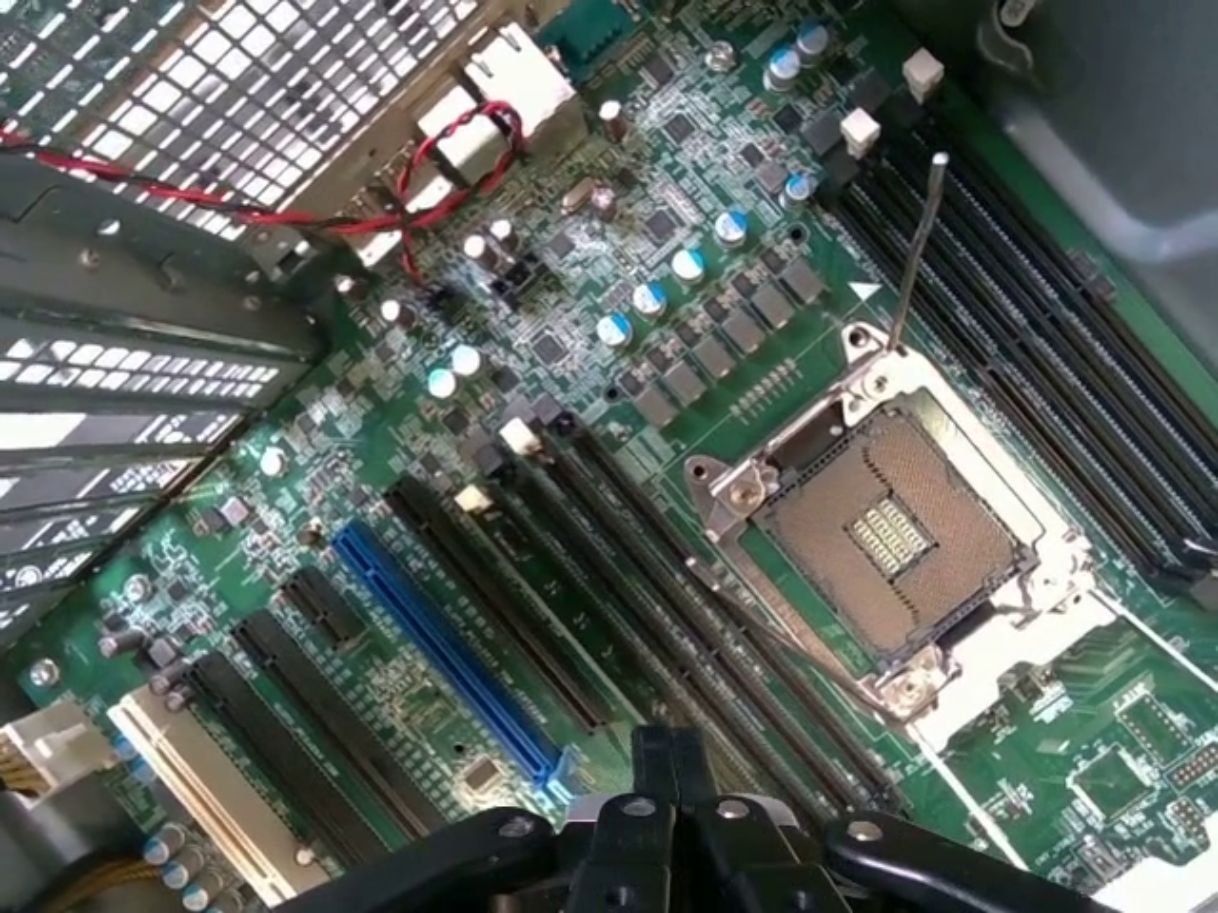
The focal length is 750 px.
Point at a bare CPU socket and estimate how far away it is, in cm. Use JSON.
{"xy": [885, 541], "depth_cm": 20.8}
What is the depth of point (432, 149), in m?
0.189
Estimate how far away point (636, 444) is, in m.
0.212
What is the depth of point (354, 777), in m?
0.218
